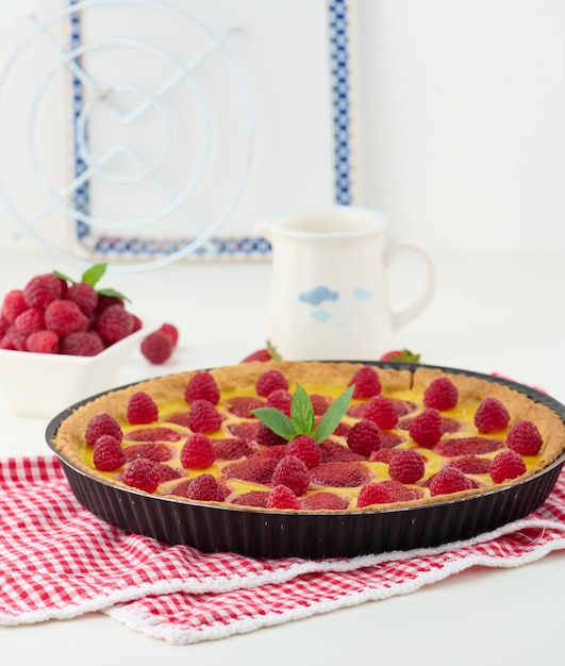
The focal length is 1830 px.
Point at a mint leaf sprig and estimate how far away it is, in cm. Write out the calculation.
Pixel: (304, 416)
Endpoints: (261, 420), (346, 410)
Size in the image = √((346 − 261)² + (420 − 410)²) = 86 px
Actual size ≈ 4.8 cm
Distance = focal length × actual size ÷ size in the image = 1830 × 4.8 ÷ 86 = 102.1 cm
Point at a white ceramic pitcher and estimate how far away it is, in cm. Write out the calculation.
Pixel: (334, 284)
Endpoints: (315, 207), (355, 359)
Size in the image = √((355 − 315)² + (359 − 207)²) = 157 px
Actual size ≈ 10.6 cm
Distance = focal length × actual size ÷ size in the image = 1830 × 10.6 ÷ 157 = 123.6 cm
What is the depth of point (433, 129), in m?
1.646
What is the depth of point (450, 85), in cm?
163.0
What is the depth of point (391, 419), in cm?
107.4
